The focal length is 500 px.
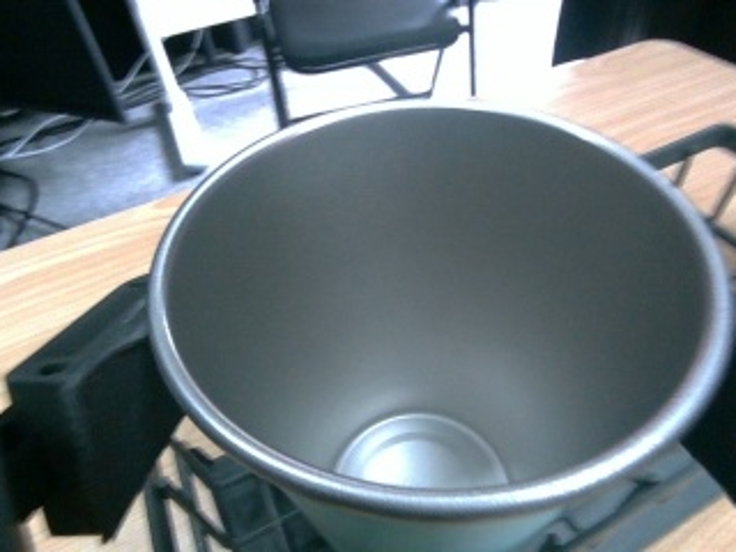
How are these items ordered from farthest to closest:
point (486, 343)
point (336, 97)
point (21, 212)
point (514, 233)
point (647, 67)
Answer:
point (336, 97) > point (21, 212) > point (647, 67) > point (486, 343) > point (514, 233)

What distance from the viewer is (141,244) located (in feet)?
1.071

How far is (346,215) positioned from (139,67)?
2021mm

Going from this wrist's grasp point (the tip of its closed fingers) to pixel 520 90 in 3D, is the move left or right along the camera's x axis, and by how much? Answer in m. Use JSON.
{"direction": "right", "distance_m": 0.120}

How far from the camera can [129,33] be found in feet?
5.708

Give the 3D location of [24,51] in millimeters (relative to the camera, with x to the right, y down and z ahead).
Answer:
(-963, -629, 1393)

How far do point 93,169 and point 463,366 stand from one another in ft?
5.449

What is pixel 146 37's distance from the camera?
1469 millimetres

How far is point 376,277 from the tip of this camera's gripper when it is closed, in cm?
1.2

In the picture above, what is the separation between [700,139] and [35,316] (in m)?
0.344

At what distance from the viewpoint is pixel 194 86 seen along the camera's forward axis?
1800 millimetres

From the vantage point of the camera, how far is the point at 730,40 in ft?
3.937

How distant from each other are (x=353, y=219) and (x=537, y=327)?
0.046 m

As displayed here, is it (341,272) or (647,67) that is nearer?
(341,272)

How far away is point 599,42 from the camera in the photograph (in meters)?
1.260

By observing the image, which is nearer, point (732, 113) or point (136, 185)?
point (732, 113)

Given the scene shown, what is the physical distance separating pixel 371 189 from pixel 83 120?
1.953 meters

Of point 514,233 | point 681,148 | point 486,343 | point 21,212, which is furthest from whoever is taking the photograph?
point 21,212

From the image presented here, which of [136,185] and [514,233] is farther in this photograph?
[136,185]

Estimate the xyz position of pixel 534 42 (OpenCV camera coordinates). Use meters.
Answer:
(0.618, -0.865, 1.838)

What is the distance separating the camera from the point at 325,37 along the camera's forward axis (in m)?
0.936

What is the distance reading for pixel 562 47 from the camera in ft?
4.253

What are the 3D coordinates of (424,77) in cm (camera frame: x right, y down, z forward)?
(19.0, -67.1, 168.0)

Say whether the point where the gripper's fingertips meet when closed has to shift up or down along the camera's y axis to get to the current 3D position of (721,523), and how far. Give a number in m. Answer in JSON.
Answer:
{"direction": "down", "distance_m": 0.087}

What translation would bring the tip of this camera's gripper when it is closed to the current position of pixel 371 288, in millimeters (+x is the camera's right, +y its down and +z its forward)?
(-9, -5, 6)

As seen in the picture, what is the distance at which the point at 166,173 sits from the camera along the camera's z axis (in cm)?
146.5

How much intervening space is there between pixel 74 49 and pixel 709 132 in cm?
152.7
